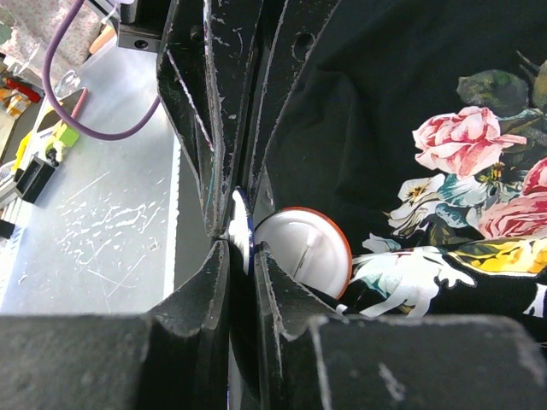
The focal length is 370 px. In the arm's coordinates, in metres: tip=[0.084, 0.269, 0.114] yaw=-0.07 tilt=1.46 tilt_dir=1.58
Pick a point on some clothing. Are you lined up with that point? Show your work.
Clothing: at (452, 102)
Going straight down, the gripper lands at: (345, 309)
Gap right in the picture ≈ 0.092 m
Gap up in the picture ≈ 0.118 m
Picture right, in the arm's axes = (cos(yaw), sin(yaw)) = (cos(-0.07), sin(-0.07)) = (0.998, -0.070)
Picture up, in the arm's axes = (-sin(yaw), cos(yaw)) = (0.070, 0.998)
Move = gap right × picture right + gap up × picture up = 0.092 × (0.998, -0.070) + 0.118 × (0.070, 0.998) = (0.100, 0.111) m
Target = tip + move = (0.084, 0.269) + (0.100, 0.111) = (0.184, 0.380) m
Length of the move = √(0.100² + 0.111²) = 0.149 m
Lined up (within 0.02 m)? 0.149 ≥ 0.02, so no
